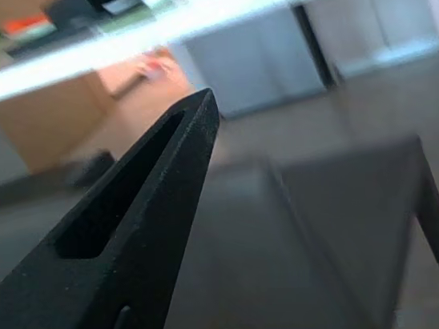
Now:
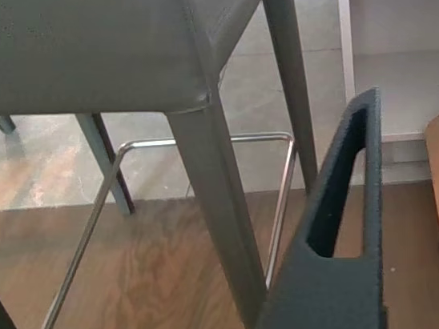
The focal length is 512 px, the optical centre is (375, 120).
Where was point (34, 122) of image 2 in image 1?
hidden
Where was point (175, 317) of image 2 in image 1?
out of view
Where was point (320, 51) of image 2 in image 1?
out of view
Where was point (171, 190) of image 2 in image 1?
out of view
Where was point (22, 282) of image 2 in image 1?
out of view
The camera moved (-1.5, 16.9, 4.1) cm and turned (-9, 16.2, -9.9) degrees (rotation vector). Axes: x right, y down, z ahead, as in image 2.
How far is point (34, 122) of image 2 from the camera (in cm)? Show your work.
Match in image 1: hidden, so can't triangulate
Depth ≈ 127.5 cm
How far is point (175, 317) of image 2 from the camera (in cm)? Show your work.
Match in image 1: out of view, so can't triangulate
Depth ≈ 83.8 cm
